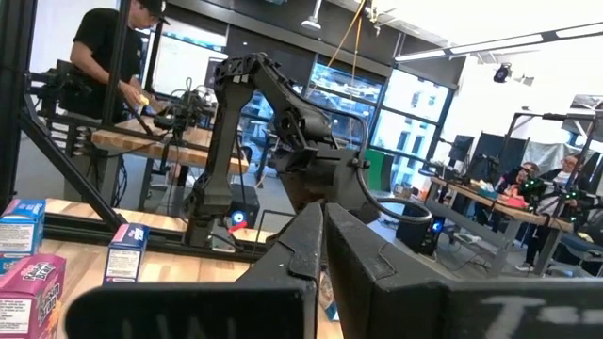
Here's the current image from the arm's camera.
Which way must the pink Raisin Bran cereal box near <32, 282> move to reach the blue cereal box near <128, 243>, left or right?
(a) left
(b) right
(b) right
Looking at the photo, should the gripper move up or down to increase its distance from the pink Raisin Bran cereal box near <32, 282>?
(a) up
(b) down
(a) up
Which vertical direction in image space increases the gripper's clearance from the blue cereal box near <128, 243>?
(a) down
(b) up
(b) up
